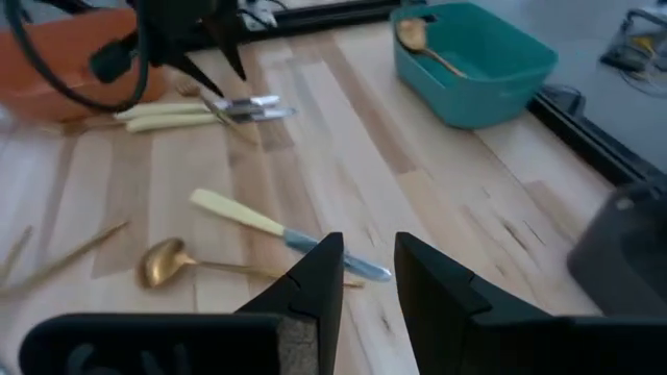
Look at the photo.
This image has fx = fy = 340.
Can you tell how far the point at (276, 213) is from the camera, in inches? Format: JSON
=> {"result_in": 13.8}
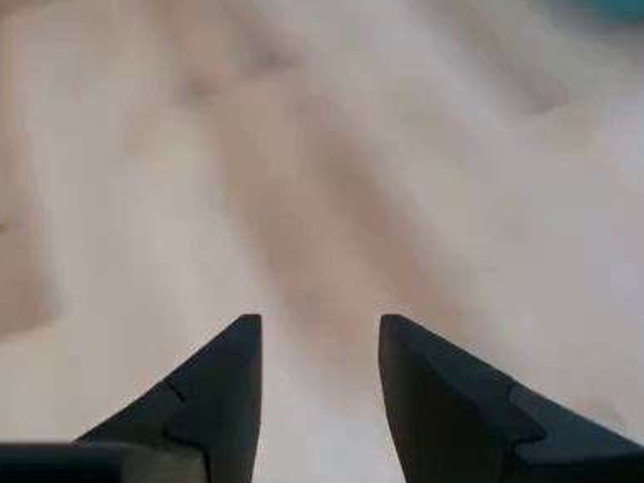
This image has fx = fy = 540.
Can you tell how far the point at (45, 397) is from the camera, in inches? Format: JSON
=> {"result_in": 8.0}
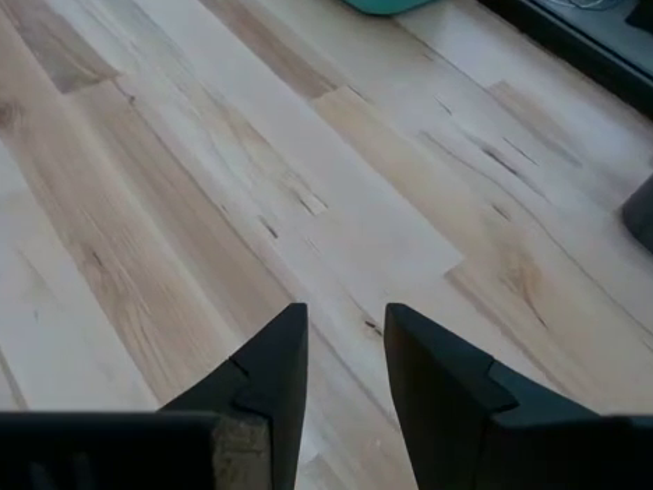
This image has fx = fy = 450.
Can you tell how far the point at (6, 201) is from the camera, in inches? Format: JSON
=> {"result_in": 9.1}
